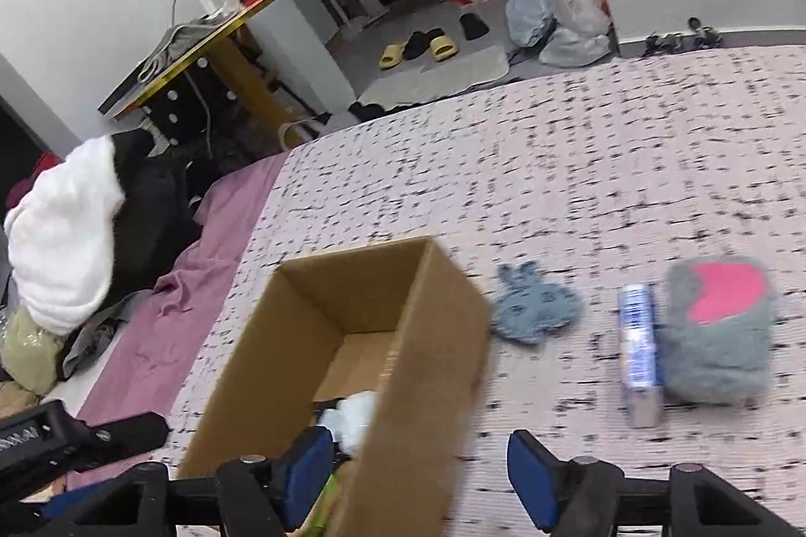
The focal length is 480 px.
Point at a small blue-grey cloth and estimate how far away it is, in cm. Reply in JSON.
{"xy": [536, 301], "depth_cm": 32.6}
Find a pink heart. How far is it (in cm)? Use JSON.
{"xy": [727, 291], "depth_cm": 21.4}
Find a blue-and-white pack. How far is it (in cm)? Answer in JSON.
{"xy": [639, 343], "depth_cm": 23.9}
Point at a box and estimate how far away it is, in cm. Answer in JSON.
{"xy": [405, 349], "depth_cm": 24.7}
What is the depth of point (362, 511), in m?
0.21
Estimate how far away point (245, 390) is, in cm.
33.3
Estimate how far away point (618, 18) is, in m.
1.15
